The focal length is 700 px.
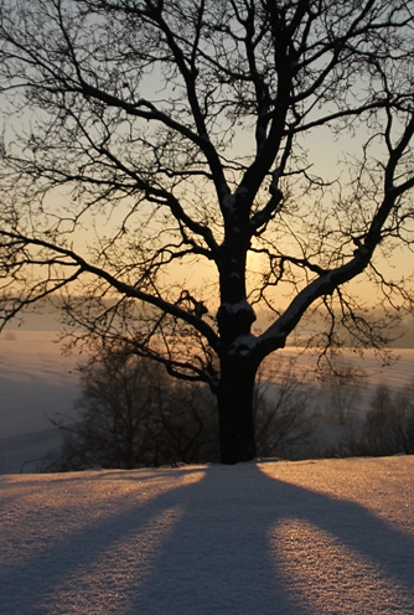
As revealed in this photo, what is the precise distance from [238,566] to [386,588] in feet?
2.29

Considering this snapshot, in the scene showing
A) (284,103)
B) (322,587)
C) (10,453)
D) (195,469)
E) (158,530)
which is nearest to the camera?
(322,587)

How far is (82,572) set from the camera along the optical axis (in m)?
3.30

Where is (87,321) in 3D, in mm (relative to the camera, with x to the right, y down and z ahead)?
(-1589, 167, 9720)

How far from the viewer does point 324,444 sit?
37.9 metres

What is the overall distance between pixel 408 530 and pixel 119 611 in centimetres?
173

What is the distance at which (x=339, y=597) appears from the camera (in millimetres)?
2882

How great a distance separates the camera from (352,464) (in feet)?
21.6

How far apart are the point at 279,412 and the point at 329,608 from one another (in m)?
31.3

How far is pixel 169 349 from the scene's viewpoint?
1039 cm

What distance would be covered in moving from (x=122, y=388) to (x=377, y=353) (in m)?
19.5

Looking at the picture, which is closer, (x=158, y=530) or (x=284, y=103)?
(x=158, y=530)

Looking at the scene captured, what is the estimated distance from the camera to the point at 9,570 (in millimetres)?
3341

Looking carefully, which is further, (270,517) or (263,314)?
(263,314)

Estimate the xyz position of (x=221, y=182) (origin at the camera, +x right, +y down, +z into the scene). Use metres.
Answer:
(0.20, -1.73, 9.58)

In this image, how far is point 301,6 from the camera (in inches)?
357

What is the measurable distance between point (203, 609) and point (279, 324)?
6.77 meters

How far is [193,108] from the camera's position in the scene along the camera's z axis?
9596mm

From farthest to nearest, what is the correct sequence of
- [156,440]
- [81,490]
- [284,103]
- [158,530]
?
1. [156,440]
2. [284,103]
3. [81,490]
4. [158,530]

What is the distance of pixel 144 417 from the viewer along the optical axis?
25.8m

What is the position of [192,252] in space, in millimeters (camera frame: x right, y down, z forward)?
(-187, -795, 9936)

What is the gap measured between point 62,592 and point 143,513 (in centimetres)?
142

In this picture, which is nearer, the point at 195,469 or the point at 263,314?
the point at 195,469
